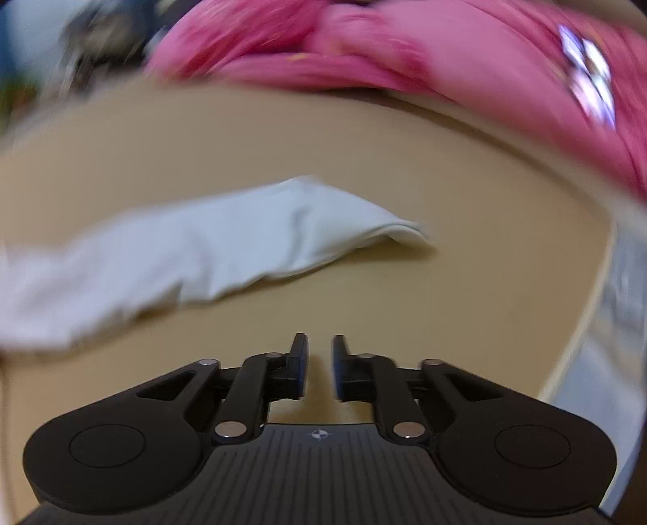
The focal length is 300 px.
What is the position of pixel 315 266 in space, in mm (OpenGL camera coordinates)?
(-6, 3, -199)

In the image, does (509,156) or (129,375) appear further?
(509,156)

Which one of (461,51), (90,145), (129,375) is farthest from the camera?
(90,145)

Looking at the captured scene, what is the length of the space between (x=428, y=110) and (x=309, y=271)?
0.461 metres

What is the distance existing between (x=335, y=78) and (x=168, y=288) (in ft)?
1.744

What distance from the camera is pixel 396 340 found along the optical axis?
7.53 inches

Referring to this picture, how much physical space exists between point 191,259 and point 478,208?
277 mm

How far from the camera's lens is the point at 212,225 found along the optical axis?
212 mm

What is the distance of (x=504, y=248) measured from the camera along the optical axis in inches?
9.77

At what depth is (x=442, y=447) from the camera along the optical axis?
5.1 centimetres

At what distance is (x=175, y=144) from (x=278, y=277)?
0.349 meters

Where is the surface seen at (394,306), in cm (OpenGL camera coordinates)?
(4.9, -2.5, -20.8)

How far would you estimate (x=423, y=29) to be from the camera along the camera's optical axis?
0.370 metres

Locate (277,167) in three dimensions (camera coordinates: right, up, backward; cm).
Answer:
(-5.4, 12.1, -33.7)

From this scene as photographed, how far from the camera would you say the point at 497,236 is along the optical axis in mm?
259

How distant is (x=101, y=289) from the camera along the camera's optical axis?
18.7cm

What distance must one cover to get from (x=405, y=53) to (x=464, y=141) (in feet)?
0.584

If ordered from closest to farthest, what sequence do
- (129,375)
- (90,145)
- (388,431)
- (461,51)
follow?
(388,431) → (129,375) → (461,51) → (90,145)

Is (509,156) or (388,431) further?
(509,156)

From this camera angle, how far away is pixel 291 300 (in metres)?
0.203

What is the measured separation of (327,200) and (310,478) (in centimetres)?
18.7

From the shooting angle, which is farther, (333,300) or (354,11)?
(354,11)

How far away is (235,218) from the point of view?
0.216m
